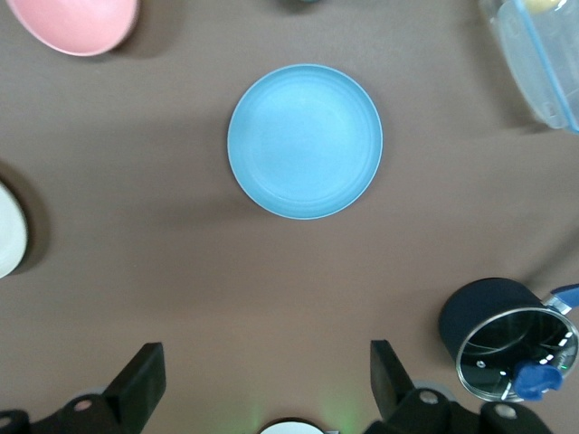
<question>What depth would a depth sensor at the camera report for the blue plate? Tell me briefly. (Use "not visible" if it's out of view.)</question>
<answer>Looks like 47.2 cm.</answer>
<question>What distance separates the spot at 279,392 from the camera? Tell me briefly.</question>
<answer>Somewhere near 64.1 cm.</answer>
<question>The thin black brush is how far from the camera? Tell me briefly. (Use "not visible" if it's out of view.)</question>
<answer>not visible</answer>
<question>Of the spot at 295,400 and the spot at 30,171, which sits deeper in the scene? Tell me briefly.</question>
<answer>That would be the spot at 295,400.</answer>
